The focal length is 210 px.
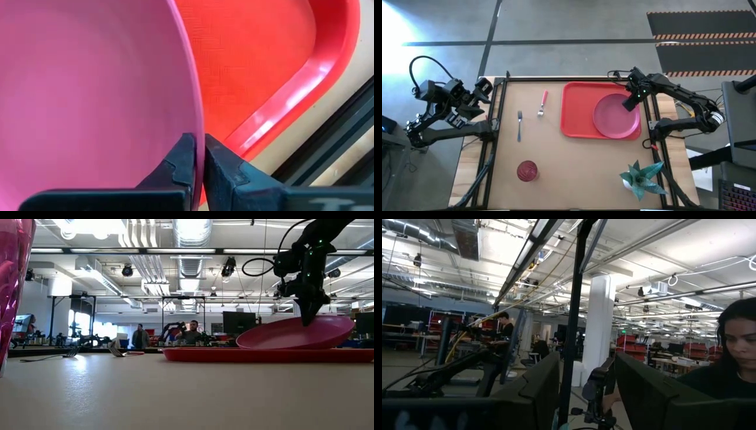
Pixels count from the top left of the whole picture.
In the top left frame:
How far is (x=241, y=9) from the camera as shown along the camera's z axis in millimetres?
182

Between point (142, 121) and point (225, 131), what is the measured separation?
0.318 ft

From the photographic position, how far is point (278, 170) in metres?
0.212

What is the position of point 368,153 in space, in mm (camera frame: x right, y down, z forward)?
(177, 47, 210)

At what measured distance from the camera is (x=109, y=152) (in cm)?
13.4

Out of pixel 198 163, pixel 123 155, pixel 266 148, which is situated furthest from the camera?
pixel 266 148

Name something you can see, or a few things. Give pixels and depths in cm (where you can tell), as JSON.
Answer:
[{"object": "tray", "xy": [267, 52], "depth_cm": 18.8}, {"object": "plate", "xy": [71, 103]}]

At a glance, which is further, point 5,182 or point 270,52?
point 270,52

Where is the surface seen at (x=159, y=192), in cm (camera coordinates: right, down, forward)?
(-0.4, 1.4, 3.4)

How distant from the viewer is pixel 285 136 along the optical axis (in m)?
0.208

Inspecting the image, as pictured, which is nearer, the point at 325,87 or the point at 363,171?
the point at 325,87

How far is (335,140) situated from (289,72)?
0.080 metres

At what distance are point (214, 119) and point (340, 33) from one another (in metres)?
0.124

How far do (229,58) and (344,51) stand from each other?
9.2 cm

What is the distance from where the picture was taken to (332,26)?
0.180 m

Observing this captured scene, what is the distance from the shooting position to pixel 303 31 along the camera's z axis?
0.188 m

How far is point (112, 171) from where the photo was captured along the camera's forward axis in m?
0.133

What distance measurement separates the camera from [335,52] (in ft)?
0.589
